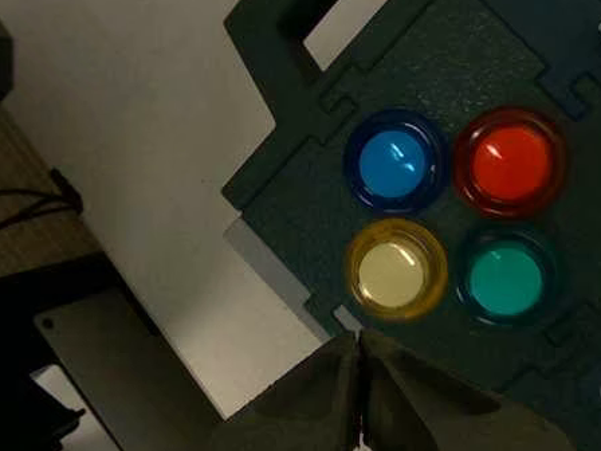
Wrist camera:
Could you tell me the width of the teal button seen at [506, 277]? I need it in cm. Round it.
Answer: Approximately 2 centimeters.
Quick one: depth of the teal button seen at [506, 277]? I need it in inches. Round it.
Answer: Looks like 6 inches.
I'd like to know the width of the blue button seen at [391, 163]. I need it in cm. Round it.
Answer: I'd put it at 2 centimeters.
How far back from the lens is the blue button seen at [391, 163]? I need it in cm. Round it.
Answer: The blue button seen at [391, 163] sits about 17 centimeters away.
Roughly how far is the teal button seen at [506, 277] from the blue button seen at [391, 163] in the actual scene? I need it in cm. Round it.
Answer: 5 centimeters
